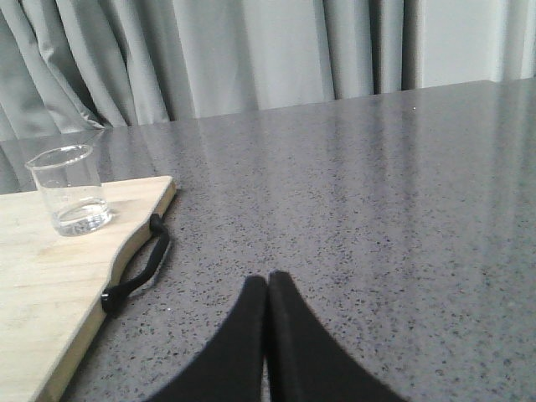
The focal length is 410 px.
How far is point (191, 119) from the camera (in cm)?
73.2
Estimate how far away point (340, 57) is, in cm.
69.5
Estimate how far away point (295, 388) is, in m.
0.065
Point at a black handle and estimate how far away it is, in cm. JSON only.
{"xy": [114, 295], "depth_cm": 25.6}
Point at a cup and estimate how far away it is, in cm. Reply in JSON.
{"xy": [64, 172], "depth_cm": 31.1}
